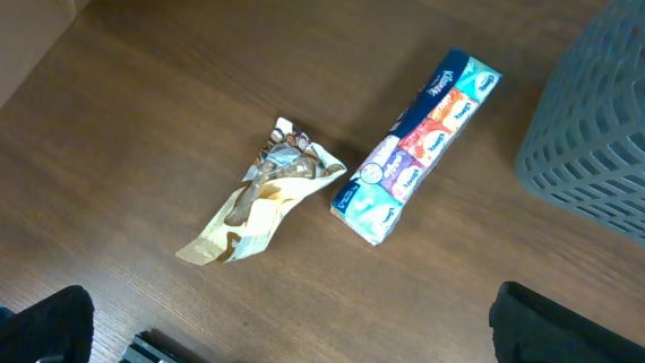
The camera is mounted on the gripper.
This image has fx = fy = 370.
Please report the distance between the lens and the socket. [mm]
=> No socket in view, so I can't say.
Tell me the distance between the camera and the colourful tissue pack. [mm]
=> I'd say 435 mm.
In this picture, how far from the camera is the crumpled tan snack bag? [mm]
=> 434 mm, roughly.
